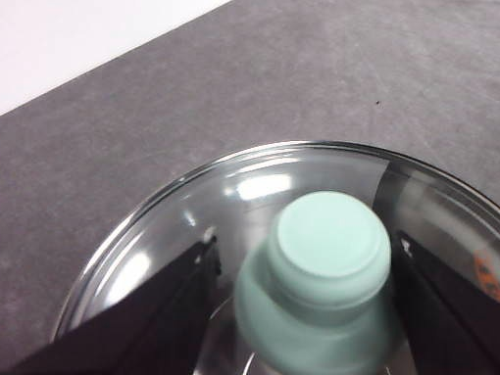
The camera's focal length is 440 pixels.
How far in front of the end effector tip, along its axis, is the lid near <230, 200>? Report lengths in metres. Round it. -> 0.05 m.
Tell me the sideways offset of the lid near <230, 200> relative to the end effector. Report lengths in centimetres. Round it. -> My estimate is 3 cm left.
